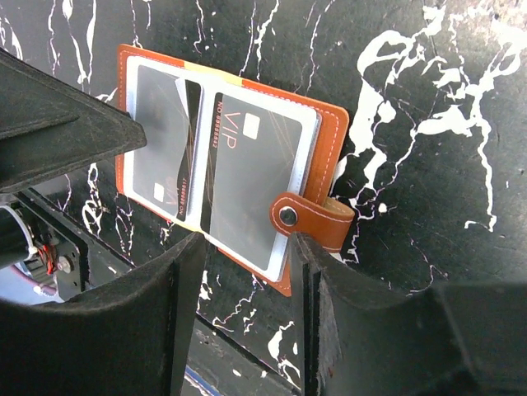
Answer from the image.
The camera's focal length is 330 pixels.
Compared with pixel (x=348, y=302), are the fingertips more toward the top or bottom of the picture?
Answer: Top
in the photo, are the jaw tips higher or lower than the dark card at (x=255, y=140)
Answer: Lower
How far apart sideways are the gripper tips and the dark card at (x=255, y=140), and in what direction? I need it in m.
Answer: Right 0.005 m
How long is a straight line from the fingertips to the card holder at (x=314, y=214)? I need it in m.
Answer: Approx. 0.033 m
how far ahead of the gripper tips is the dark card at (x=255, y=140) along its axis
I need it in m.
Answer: Approx. 0.044 m
